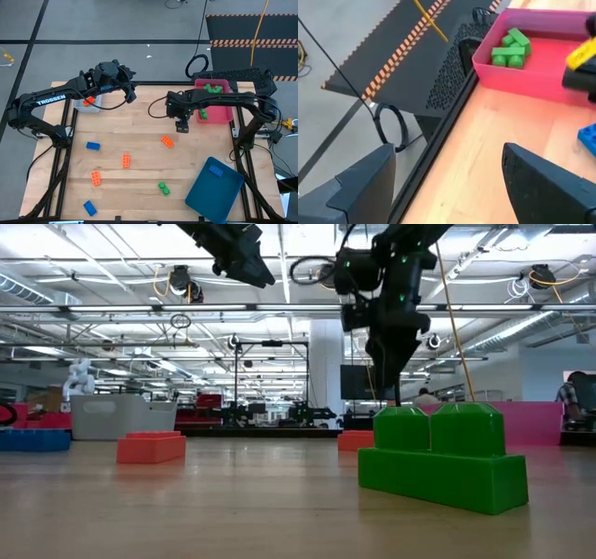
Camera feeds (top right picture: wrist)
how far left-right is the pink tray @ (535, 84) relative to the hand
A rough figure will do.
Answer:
It's 18 cm right.
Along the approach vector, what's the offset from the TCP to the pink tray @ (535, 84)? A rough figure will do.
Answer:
35 cm from the fingertips.
